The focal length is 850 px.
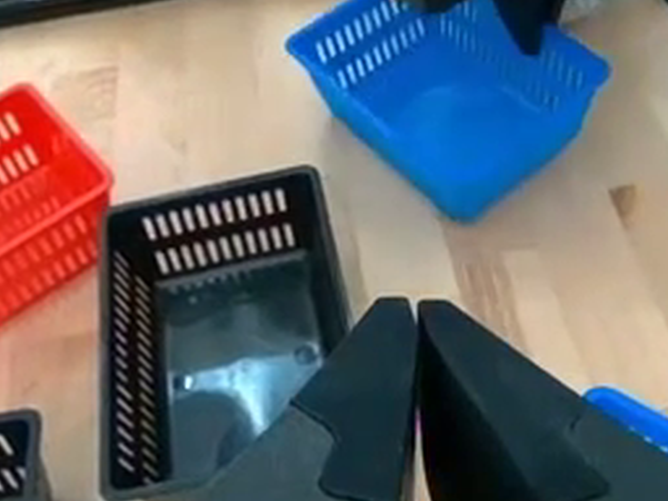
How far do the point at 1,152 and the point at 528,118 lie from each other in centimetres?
30.9

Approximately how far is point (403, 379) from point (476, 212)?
37.9 cm

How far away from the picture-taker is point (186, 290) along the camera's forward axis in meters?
0.45

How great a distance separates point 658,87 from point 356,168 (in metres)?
0.19

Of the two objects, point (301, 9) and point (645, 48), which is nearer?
point (645, 48)

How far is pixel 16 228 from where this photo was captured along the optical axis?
496mm

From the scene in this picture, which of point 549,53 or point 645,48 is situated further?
point 645,48

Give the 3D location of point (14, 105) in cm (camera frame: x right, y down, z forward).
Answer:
(-18.4, -8.4, 48.3)

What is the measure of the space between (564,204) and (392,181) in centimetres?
9.6

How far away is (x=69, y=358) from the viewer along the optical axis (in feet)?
1.43

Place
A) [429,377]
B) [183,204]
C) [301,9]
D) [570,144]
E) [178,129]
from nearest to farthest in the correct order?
1. [429,377]
2. [183,204]
3. [570,144]
4. [178,129]
5. [301,9]

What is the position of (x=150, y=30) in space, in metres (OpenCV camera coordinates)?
(-0.131, -0.157, 0.594)

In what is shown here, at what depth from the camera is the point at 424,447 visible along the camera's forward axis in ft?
0.31

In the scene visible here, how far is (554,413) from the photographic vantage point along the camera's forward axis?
74mm

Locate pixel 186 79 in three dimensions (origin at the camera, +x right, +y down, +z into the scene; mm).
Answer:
(-98, -114, 557)

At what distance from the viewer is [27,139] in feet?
1.64

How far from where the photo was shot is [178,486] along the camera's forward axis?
34.1 cm

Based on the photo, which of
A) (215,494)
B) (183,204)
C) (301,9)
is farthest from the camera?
(301,9)

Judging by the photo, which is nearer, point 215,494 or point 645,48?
point 215,494

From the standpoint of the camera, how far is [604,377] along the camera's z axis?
0.39 m

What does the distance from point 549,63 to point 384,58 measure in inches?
4.03

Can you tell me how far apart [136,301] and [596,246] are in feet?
0.77

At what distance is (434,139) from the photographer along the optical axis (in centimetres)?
49.2
